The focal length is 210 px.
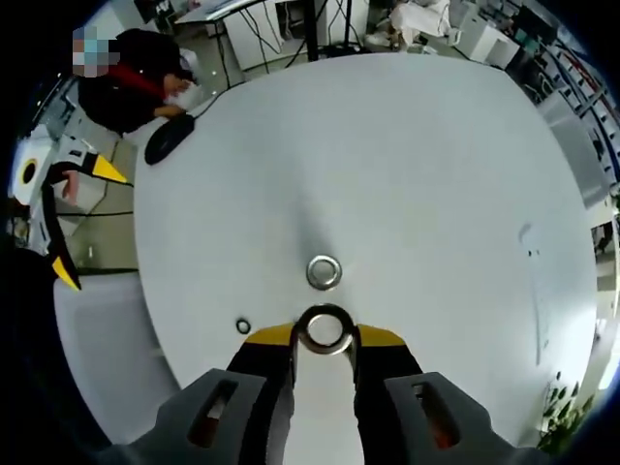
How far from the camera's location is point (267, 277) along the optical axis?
0.722 feet

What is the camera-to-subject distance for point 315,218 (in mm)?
231

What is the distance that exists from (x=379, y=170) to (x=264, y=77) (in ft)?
0.91

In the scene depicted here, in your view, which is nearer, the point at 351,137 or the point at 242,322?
the point at 242,322

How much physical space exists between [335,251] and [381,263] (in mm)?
52

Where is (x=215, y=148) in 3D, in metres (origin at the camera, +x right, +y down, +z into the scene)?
(-0.151, -0.132, 0.258)

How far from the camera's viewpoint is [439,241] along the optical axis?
0.719 ft

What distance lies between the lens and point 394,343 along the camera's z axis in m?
0.08

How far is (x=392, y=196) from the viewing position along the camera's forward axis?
232 mm

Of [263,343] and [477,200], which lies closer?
[263,343]

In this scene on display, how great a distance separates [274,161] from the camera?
0.25m

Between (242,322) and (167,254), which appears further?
(167,254)

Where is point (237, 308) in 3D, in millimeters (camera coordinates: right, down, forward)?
(-91, 82, 215)

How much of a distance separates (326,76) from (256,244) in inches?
12.19

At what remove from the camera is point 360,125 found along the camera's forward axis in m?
0.26

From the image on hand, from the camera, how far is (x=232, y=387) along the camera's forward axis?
1.98 inches

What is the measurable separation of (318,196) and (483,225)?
0.777ft

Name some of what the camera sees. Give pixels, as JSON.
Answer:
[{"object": "large washer", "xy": [301, 328]}]
